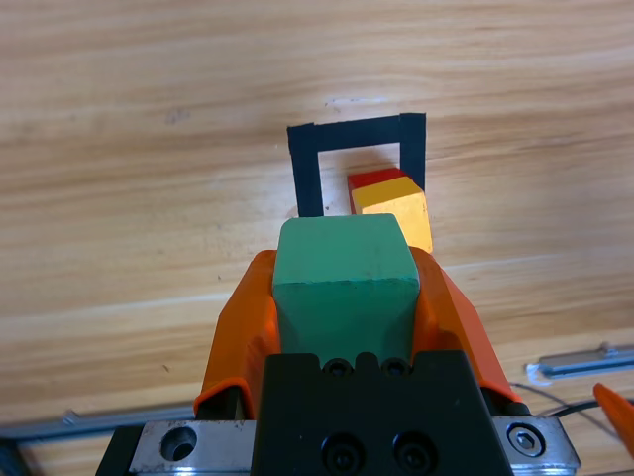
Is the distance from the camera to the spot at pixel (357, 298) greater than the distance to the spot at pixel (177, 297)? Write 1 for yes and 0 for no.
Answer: 0
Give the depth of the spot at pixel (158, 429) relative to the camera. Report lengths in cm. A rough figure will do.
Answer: 8 cm.
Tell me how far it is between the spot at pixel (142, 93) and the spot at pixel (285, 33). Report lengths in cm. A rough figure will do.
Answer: 11 cm.
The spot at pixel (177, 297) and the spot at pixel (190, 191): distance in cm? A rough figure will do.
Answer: 9 cm.
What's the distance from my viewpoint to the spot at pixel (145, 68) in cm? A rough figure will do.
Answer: 26 cm.
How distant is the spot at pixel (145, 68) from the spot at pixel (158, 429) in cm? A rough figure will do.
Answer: 25 cm.
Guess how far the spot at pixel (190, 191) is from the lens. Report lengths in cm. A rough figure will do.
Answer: 30 cm.
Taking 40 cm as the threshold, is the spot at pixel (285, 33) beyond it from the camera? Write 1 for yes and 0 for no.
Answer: 0
